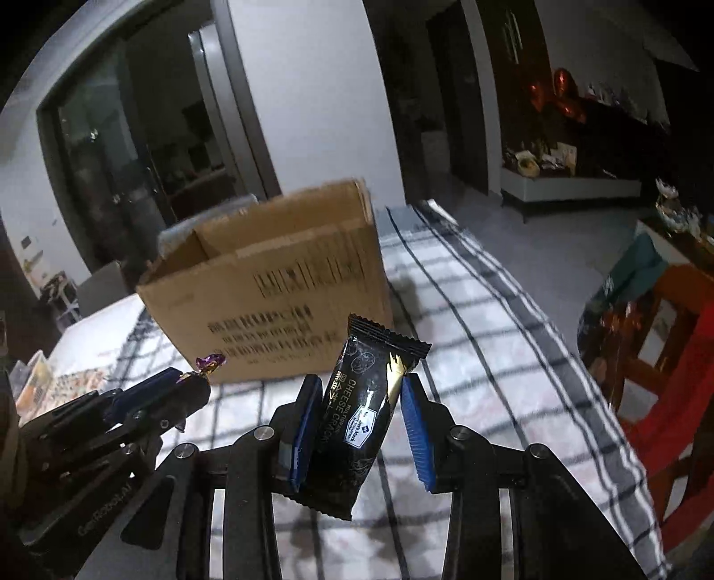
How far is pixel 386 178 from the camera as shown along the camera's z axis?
1259 mm

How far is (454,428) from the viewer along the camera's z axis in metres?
0.08

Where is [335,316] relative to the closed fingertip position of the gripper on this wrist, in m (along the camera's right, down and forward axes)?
(-0.023, -0.029, 0.098)

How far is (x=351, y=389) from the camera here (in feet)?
0.39

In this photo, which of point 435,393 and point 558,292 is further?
point 558,292

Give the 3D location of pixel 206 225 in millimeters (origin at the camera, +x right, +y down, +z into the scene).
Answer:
(-202, -107, 306)

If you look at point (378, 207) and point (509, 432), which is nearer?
point (509, 432)

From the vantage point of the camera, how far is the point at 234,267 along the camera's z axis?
190 mm

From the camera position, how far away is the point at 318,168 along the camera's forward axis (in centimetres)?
118.8

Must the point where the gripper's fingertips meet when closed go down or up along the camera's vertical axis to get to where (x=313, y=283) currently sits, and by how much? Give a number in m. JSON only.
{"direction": "up", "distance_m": 0.054}

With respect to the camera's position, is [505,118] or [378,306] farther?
[505,118]

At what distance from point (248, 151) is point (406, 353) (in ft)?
4.73

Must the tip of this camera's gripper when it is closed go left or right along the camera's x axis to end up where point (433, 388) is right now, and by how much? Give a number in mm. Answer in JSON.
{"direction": "right", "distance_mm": 67}

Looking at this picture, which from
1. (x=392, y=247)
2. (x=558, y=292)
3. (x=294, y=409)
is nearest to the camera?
(x=294, y=409)

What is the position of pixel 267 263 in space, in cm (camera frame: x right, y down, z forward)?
(-6.8, -3.2, 18.9)

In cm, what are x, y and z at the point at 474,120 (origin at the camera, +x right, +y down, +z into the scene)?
(111.4, -184.3, 207.5)

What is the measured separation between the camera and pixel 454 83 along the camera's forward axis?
6.849 feet

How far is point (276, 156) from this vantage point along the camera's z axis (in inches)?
43.97

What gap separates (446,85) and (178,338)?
3.44 metres

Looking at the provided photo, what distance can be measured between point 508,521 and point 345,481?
0.15 metres

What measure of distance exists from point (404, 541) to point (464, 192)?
9.622 feet

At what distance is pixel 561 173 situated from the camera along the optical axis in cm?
161.0

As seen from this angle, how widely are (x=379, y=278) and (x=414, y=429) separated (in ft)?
0.44

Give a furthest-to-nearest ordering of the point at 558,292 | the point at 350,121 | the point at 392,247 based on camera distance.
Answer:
the point at 558,292, the point at 350,121, the point at 392,247

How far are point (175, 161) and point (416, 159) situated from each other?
3.18m

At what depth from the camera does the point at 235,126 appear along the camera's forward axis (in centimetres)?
107.1

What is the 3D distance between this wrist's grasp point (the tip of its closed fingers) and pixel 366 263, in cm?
9.5
